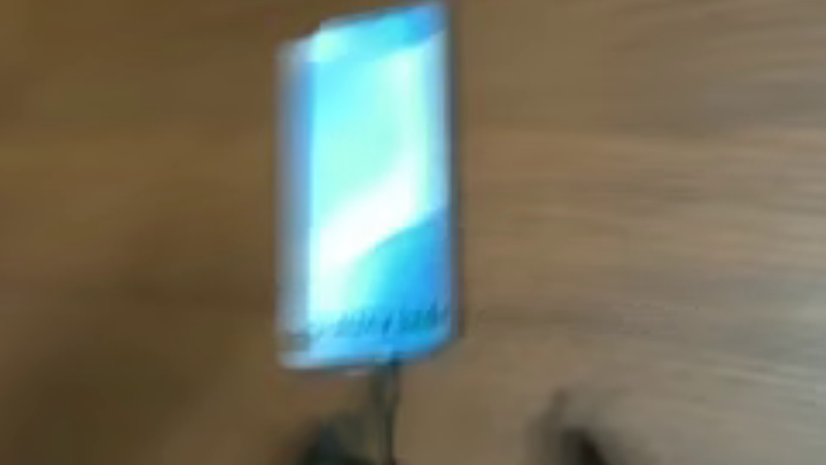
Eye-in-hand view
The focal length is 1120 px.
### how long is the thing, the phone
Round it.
Probably 16 cm.

